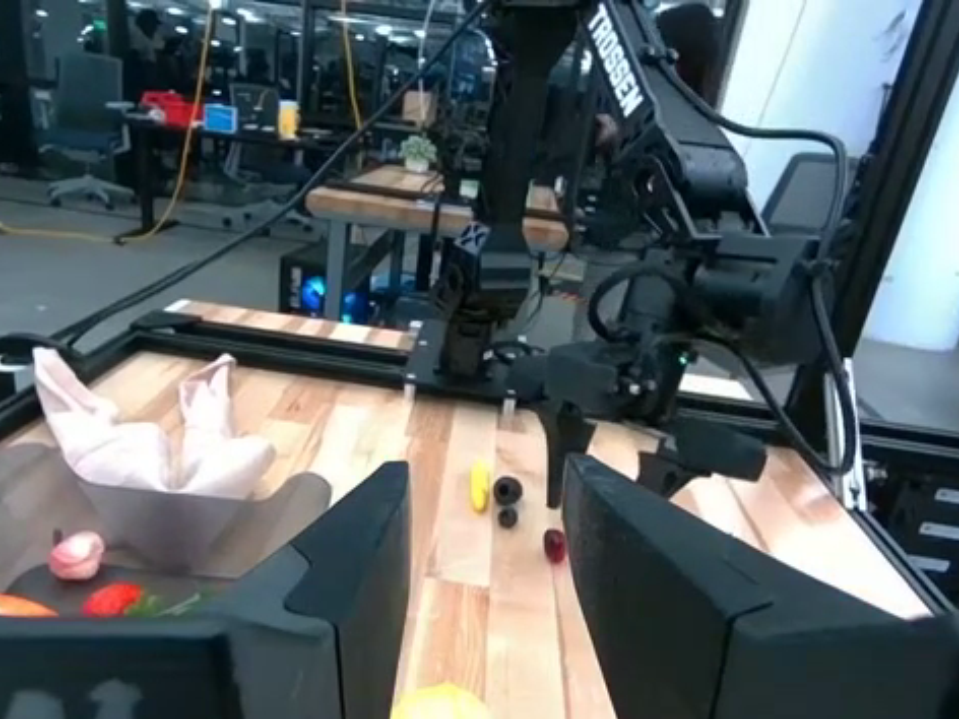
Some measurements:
Q1. If the arm picks up objects in order from the left of the image to the right, which does it grab first, the dark berry at (x=508, y=486) or the strawberry at (x=112, y=598)?
A1. the strawberry

Q2. Filling the blank in 'the dark berry at (x=508, y=486) is to the ___ of the strawberry at (x=112, y=598)', which word makes it true, right or left?
A2. right

Q3. Counting pixel rows from the top of the image, which of the dark berry at (x=508, y=486) or the strawberry at (x=112, y=598) has the lower row index?
A3. the dark berry

Q4. Which would a tape measure from the camera show a bigger reading for, the dark berry at (x=508, y=486) or the strawberry at (x=112, y=598)?
A4. the dark berry

